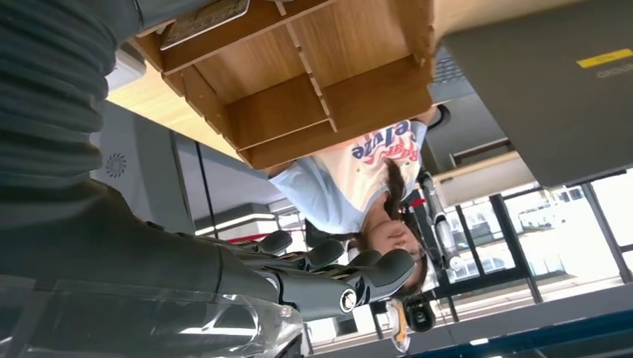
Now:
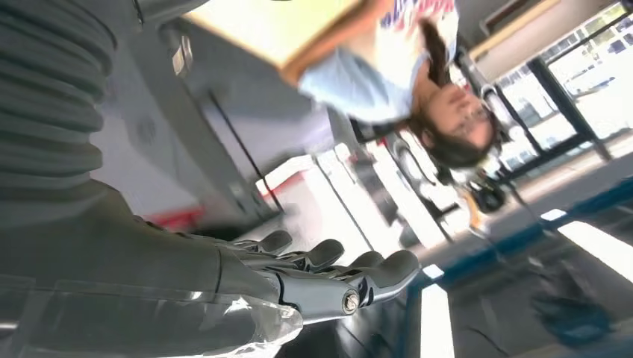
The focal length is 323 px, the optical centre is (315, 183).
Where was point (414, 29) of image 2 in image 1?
[381, 166]
